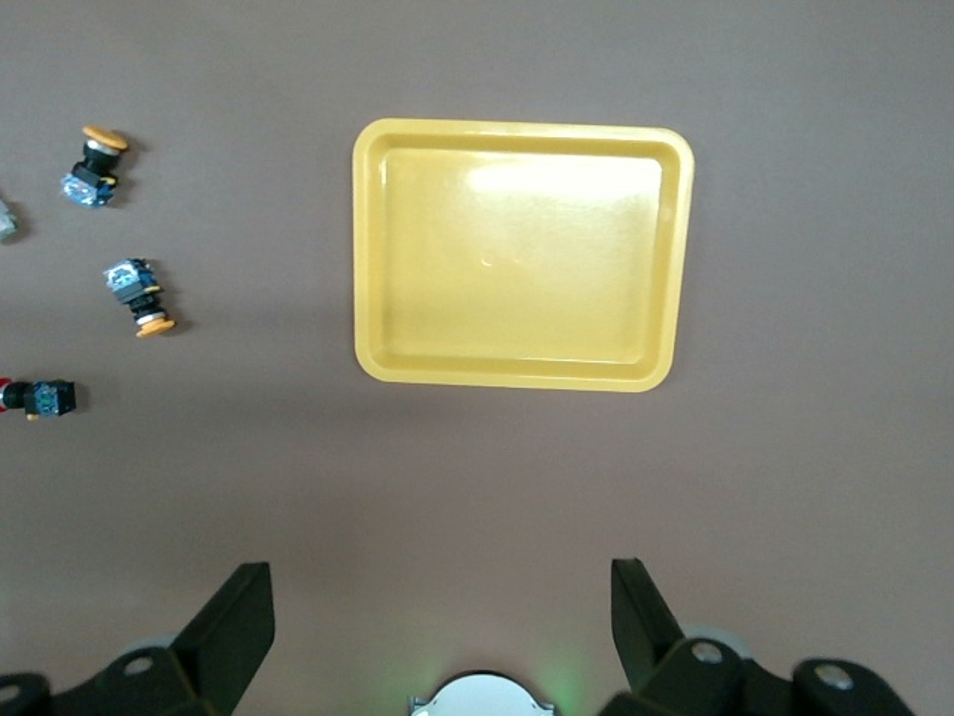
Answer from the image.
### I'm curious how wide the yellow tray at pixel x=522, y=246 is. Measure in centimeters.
Close to 32.8 cm.

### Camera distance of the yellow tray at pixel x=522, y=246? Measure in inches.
23.8 in.

